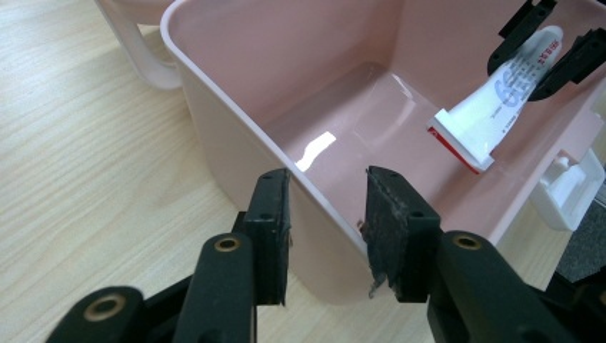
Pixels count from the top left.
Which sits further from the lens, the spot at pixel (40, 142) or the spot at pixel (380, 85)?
spot at pixel (380, 85)
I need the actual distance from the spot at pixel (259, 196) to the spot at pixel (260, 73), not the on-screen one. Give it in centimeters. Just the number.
14.6
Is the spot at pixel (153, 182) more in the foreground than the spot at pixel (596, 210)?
Yes
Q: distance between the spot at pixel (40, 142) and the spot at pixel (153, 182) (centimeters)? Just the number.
8.9
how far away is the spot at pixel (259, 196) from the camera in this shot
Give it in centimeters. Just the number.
8.3
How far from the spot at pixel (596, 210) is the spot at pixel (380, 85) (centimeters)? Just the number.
118.0
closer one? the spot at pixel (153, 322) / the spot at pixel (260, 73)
spot at pixel (153, 322)
